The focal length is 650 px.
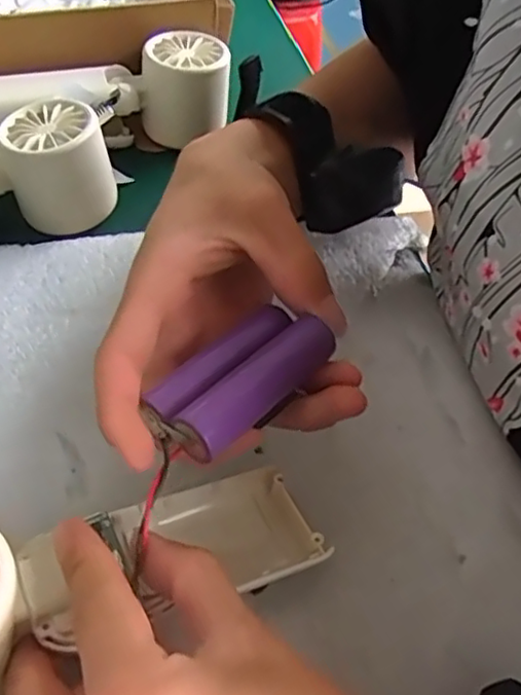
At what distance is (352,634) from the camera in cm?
23.4

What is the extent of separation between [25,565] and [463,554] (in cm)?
16.0

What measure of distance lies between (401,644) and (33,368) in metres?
0.189

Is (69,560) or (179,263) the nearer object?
(69,560)

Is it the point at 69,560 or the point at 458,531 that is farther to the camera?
the point at 458,531

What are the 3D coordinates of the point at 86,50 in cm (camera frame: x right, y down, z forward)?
(-11.5, -19.5, 42.0)

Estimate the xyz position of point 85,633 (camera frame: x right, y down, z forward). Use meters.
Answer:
(-0.045, 0.073, 0.163)

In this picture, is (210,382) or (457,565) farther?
(457,565)

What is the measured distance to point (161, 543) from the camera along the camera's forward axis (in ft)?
0.663

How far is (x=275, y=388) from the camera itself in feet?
0.716

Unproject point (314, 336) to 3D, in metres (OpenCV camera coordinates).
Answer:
(0.019, -0.004, 0.232)

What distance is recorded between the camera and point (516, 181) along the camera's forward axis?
25.6cm

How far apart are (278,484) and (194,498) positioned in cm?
3.4

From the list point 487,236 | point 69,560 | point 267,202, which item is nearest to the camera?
point 69,560

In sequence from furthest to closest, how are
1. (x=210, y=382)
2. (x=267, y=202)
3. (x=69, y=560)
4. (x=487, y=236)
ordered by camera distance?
(x=487, y=236) > (x=267, y=202) > (x=210, y=382) > (x=69, y=560)

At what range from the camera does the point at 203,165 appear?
0.259 metres

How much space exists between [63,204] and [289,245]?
15.9 cm

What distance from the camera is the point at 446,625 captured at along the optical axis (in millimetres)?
239

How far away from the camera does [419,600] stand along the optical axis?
0.243 metres

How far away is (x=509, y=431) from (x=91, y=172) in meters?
0.239

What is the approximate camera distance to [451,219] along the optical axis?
0.941ft

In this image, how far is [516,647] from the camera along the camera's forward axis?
23.6cm

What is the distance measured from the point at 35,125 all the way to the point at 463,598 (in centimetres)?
29.9
